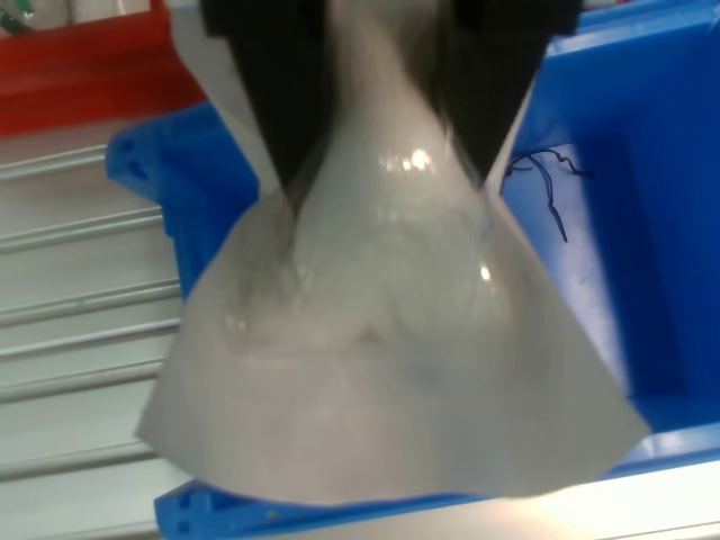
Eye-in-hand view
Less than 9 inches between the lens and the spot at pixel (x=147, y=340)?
no
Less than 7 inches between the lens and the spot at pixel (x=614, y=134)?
no
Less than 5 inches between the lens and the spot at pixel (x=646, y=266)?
no
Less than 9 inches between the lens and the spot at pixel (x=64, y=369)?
no
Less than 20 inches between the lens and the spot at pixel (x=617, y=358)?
yes
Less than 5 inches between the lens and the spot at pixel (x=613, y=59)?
no
